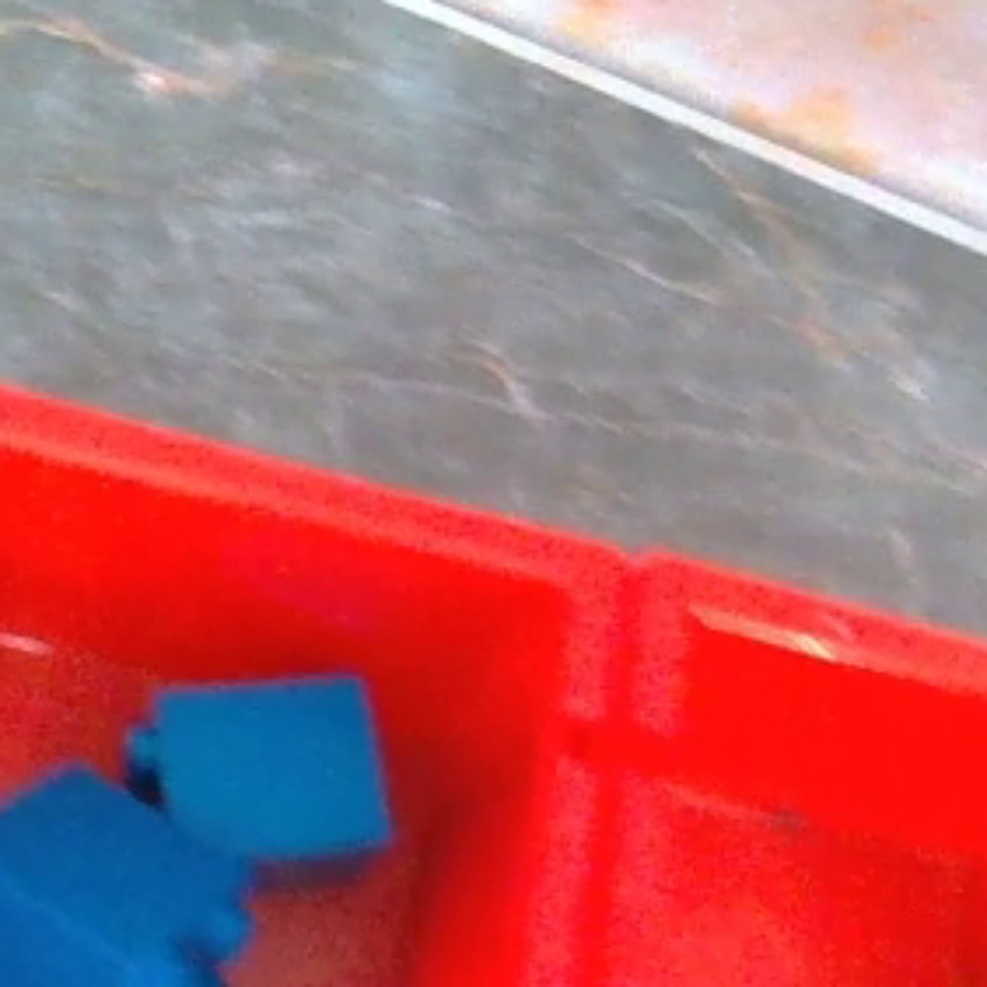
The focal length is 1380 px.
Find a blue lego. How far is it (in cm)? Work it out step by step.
Pixel: (271, 768)
Opposite edges: (251, 685), (265, 873)
Apparent span = √((265 − 251)² + (873 − 685)²) = 189 px
True span ≈ 3.3 cm
Depth = focal length × true span ÷ apparent span = 1380 × 3.3 ÷ 189 = 24.1 cm
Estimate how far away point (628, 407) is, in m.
0.33
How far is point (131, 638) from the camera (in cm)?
25.8
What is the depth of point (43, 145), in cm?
31.5
